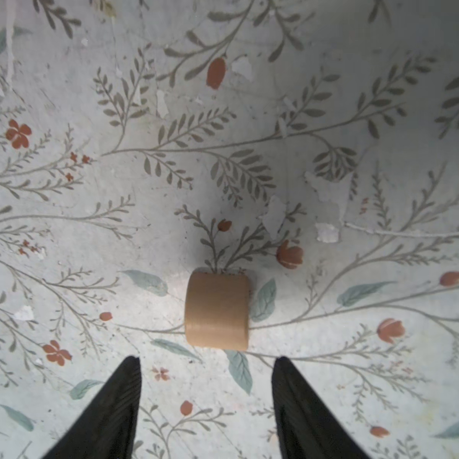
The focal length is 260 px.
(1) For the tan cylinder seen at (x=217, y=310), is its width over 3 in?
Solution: no
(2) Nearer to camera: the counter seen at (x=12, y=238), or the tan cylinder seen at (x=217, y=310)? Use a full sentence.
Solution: Checking the counter seen at (x=12, y=238) against the tan cylinder seen at (x=217, y=310), the one with less depth is the tan cylinder.
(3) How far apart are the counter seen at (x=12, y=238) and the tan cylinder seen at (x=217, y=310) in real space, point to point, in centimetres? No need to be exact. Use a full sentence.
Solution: The estimated distance from the tan cylinder seen at (x=217, y=310) to the counter seen at (x=12, y=238) is 12 cm.
